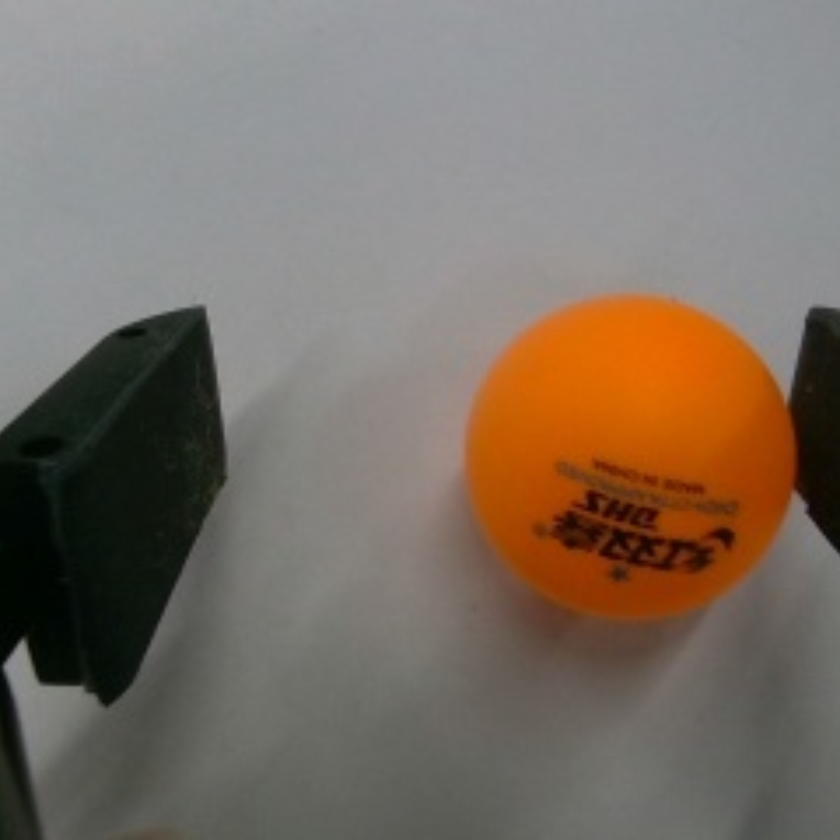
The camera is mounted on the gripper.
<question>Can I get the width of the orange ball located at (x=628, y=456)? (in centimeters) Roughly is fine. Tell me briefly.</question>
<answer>Probably around 4 centimeters.</answer>
